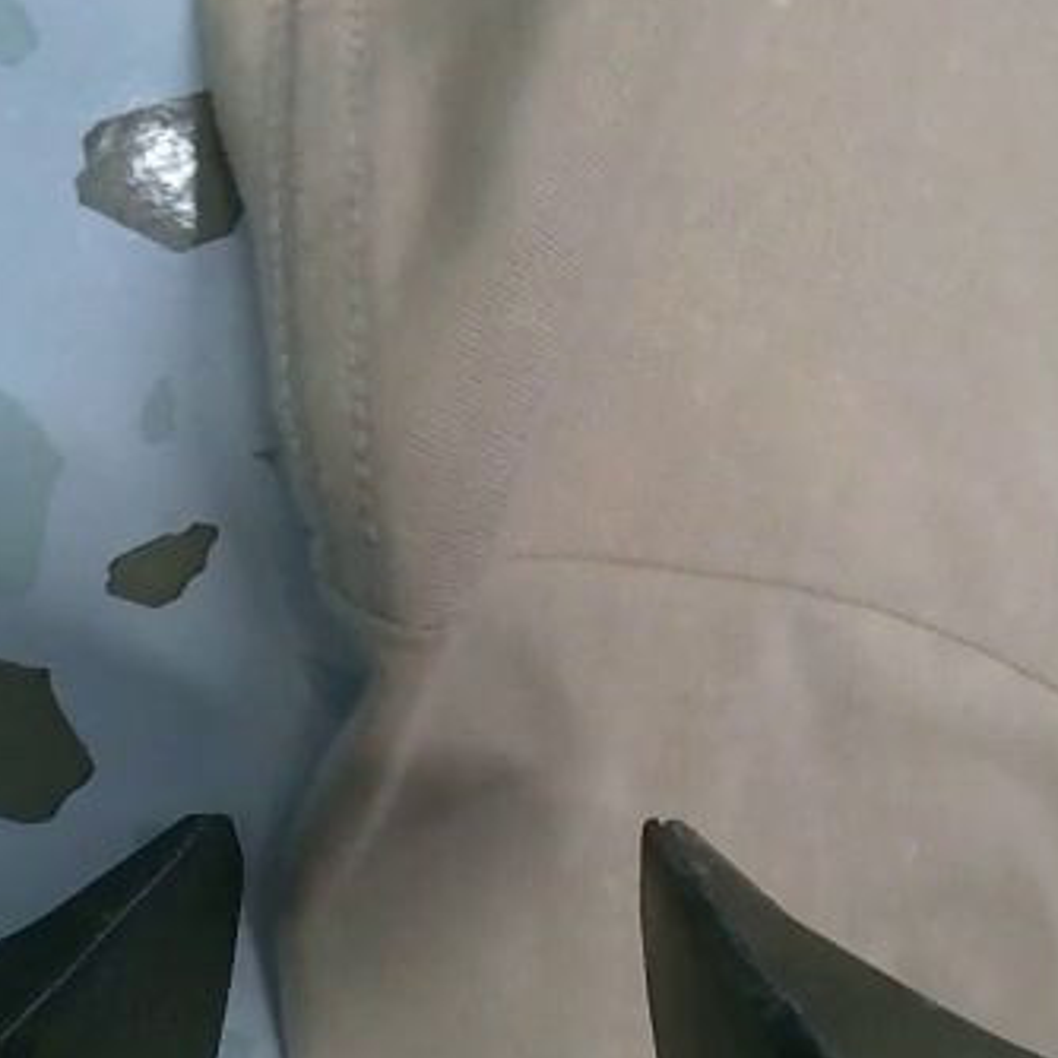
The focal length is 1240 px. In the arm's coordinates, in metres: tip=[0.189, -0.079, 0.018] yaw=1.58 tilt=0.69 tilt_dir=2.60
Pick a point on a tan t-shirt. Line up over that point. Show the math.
Tan t-shirt: pixel (885, 331)
Spot straight below the gripper: (395, 806)
Gap right in the image ≈ 0.073 m
Gap up in the image ≈ 0.060 m
Image right, in the arm's axes = (cos(yaw), sin(yaw)) = (cos(1.58), sin(1.58)) = (-0.009, 1.000)
Image up, in the arm's axes = (-sin(yaw), cos(yaw)) = (-1.000, -0.009)
Move = gap right × image right + gap up × image up = 0.073 × (-0.009, 1.000) + 0.060 × (-1.000, -0.009) = (-0.061, 0.072) m
Goal = tip + move = (0.189, -0.079) + (-0.061, 0.072) = (0.128, -0.007) m
Distance to move = √((-0.061)² + 0.072²) = 0.094 m
Lined up before the move (within 0.02 m)? 0.094 ≥ 0.02, so no
